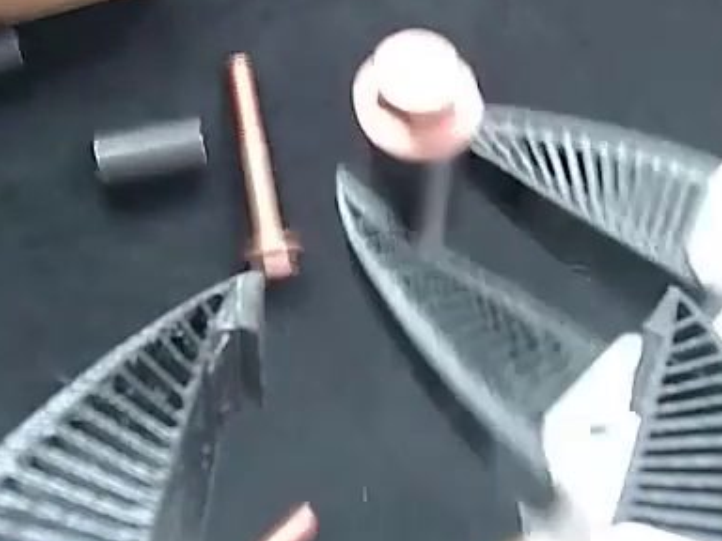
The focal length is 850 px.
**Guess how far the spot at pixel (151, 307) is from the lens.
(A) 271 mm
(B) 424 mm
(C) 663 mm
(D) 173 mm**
(A)

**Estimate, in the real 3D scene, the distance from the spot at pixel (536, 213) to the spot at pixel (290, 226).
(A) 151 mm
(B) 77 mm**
(A)

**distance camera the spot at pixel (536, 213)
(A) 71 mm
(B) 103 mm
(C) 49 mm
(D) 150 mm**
(D)

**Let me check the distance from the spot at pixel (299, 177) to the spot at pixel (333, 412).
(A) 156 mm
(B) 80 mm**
(B)

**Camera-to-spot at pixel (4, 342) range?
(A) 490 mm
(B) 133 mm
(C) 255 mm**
(C)

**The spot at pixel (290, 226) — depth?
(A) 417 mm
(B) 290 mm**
(B)

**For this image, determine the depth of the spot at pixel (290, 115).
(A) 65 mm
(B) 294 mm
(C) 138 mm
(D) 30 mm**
(B)

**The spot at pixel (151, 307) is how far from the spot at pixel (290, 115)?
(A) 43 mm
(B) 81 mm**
(B)

